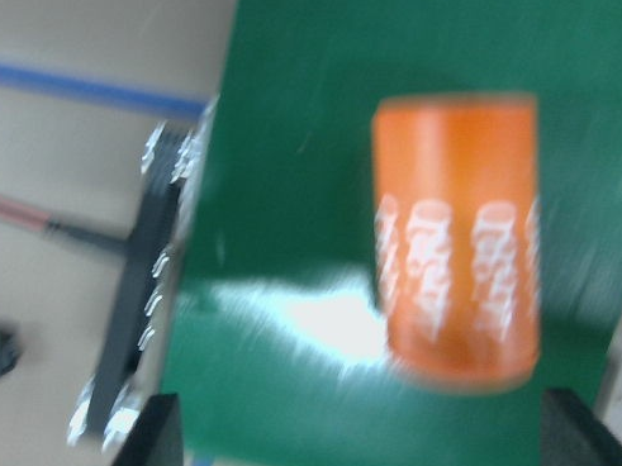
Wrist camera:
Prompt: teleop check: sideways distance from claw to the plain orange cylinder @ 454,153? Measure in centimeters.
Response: 2.6cm to the right

